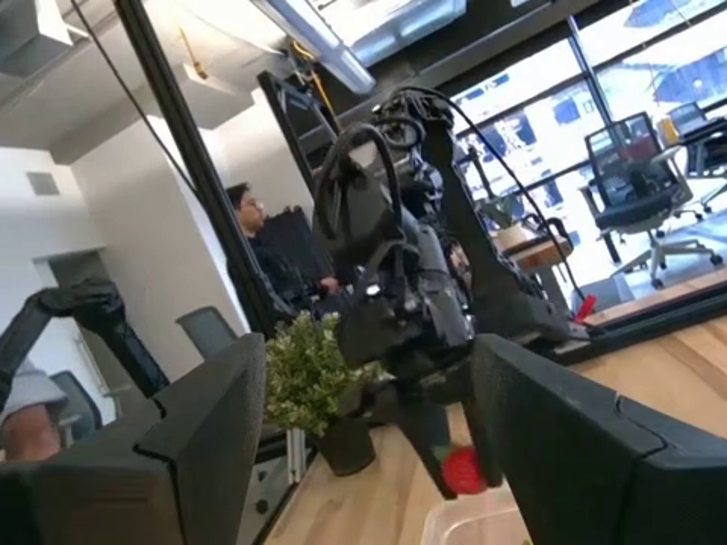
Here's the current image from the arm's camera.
**Which is nearer in depth, the surface at <639, 155> or the surface at <229, 429>?**
Closer: the surface at <229, 429>

**Which one is more in the foreground, the surface at <614, 108> or the surface at <612, 476>?**
The surface at <612, 476> sits closer.

**Which one is closer up, the surface at <31, 270> or the surface at <568, 432>?**
Pretty sure it's the surface at <568, 432>.

**Find the depth of the surface at <267, 143>. Use feet.**
The camera is 13.7 ft from the surface at <267, 143>.

**need distance the surface at <612, 476> to the surface at <267, 143>
Use feet.**
Estimated: 14.2 ft.

